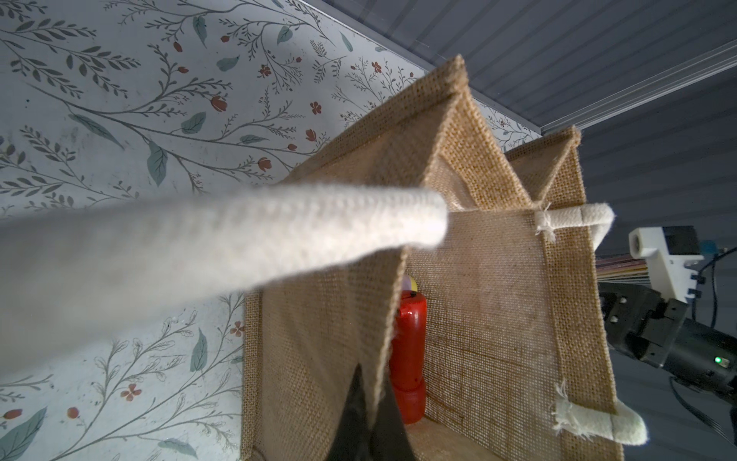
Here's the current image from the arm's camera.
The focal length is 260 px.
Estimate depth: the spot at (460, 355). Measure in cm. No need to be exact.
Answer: 26 cm.
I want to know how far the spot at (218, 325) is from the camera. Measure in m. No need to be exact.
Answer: 0.26 m.
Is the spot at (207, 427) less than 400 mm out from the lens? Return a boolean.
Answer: True
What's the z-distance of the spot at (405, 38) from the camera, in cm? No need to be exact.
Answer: 48 cm.
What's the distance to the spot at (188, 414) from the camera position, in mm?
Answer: 236 mm.
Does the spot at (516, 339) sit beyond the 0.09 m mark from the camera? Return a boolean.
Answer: True
